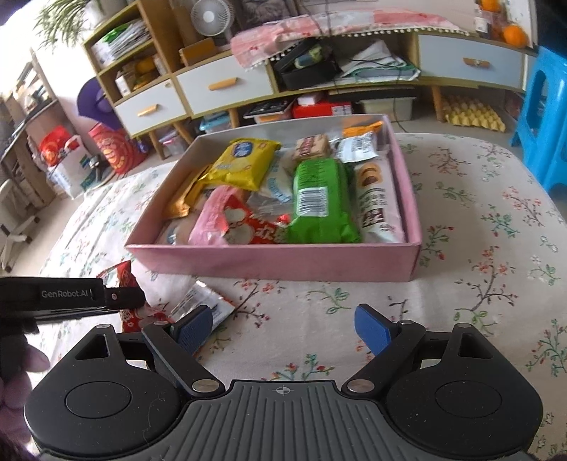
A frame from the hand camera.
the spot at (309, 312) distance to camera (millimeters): 190
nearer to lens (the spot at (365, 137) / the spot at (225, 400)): spot at (225, 400)
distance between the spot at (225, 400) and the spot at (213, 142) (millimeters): 341
